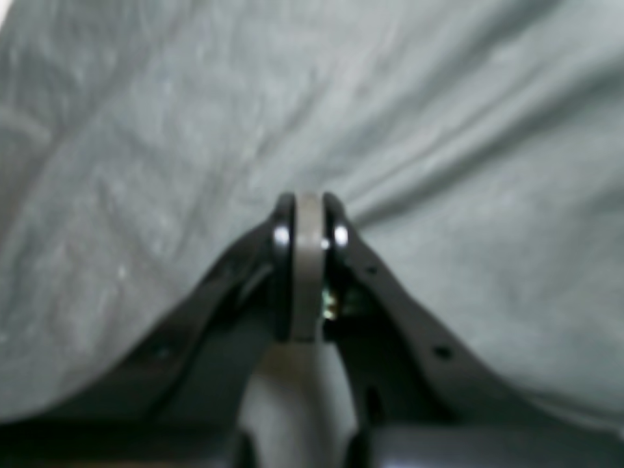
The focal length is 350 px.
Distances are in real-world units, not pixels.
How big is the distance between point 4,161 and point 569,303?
0.254 m

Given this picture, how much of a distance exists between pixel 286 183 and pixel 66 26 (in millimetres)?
148

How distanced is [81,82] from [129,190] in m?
0.066

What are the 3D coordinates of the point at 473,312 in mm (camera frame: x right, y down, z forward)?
(58, 28, 127)

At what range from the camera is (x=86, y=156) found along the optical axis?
0.163 m

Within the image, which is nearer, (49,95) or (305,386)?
(305,386)

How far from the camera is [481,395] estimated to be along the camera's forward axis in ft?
0.182

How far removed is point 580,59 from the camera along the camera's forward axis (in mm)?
134

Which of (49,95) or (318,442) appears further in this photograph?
(49,95)

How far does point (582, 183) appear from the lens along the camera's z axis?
0.130 meters

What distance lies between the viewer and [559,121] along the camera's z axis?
13.5 centimetres

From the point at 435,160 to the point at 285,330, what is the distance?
0.279ft

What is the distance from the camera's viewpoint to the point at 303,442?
12.3 cm

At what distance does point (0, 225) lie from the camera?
163 mm

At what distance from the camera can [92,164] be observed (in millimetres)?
161

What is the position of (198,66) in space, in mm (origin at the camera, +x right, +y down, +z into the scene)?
(-52, -77, 162)

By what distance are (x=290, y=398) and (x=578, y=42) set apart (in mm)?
170

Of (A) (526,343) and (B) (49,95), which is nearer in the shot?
(A) (526,343)

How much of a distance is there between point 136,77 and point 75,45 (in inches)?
1.71

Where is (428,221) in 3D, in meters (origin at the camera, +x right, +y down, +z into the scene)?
(0.044, -0.005, 0.136)

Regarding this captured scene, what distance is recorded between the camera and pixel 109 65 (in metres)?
0.170
